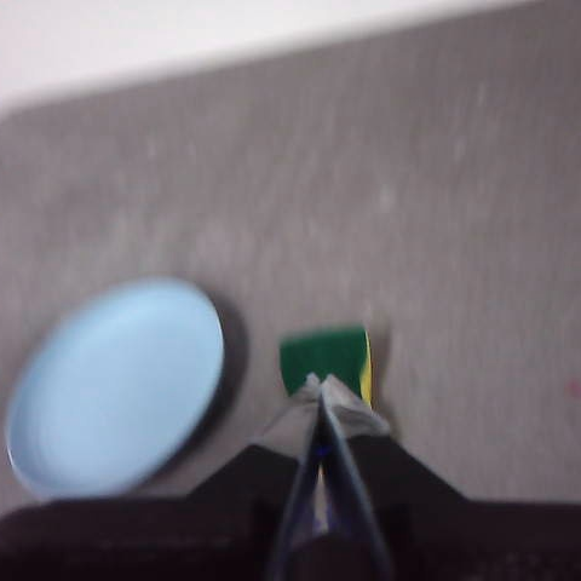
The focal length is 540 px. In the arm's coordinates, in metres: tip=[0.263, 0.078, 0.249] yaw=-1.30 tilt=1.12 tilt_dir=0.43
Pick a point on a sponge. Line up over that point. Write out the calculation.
Sponge: pixel (327, 358)
Where the gripper would land: below the image
Offset right in the image ≈ -0.055 m
Offset up in the image ≈ 0.149 m
Image right, in the arm's axes = (cos(yaw), sin(yaw)) = (cos(-1.30), sin(-1.30)) = (0.267, -0.964)
Image up, in the arm's axes = (-sin(yaw), cos(yaw)) = (0.964, 0.267)
Move = offset right × image right + offset up × image up = -0.055 × (0.267, -0.964) + 0.149 × (0.964, 0.267) = (0.129, 0.093) m
New position = tip + move = (0.263, 0.078) + (0.129, 0.093) = (0.392, 0.171) m
Length of the move = √(0.129² + 0.093²) = 0.159 m
Lined up already (within 0.02 m)? 0.159 ≥ 0.02, so no
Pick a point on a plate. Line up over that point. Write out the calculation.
Plate: pixel (115, 385)
Where the gripper would land: below the image
Offset right in the image ≈ -0.258 m
Offset up in the image ≈ 0.184 m
Image right, in the arm's axes = (cos(yaw), sin(yaw)) = (cos(-1.30), sin(-1.30)) = (0.267, -0.964)
Image up, in the arm's axes = (-sin(yaw), cos(yaw)) = (0.964, 0.267)
Move = offset right × image right + offset up × image up = -0.258 × (0.267, -0.964) + 0.184 × (0.964, 0.267) = (0.108, 0.298) m
New position = tip + move = (0.263, 0.078) + (0.108, 0.298) = (0.371, 0.376) m
Length of the move = √(0.108² + 0.298²) = 0.317 m
Lined up already (within 0.02 m)? 0.317 ≥ 0.02, so no
